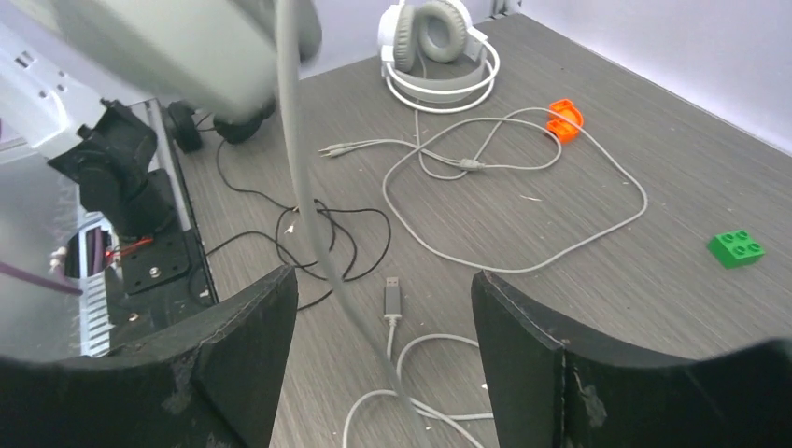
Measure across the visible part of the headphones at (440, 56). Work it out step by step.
True span ≈ 18.8 cm
Endpoints: (380, 56), (498, 56)
Span in the image = 498 − 380 = 118 px
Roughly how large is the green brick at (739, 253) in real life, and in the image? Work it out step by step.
True span ≈ 3.9 cm
Endpoints: (722, 234), (749, 264)
Span in the image = √((749 − 722)² + (264 − 234)²) = 40 px
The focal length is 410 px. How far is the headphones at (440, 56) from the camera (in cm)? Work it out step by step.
Distance from the camera = focal length × true span ÷ span in the image = 410 × 18.8 ÷ 118 = 65.3 cm
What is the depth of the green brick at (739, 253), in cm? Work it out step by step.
Distance from the camera = focal length × true span ÷ span in the image = 410 × 3.9 ÷ 40 = 40.0 cm
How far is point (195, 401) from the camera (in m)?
0.072
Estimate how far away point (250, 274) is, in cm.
44.6
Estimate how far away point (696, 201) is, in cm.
47.6
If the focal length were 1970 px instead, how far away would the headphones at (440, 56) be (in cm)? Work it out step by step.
Distance from the camera = focal length × true span ÷ span in the image = 1970 × 18.8 ÷ 118 = 313.9 cm
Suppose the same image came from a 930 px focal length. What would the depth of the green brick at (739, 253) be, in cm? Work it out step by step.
Distance from the camera = focal length × true span ÷ span in the image = 930 × 3.9 ÷ 40 = 90.7 cm
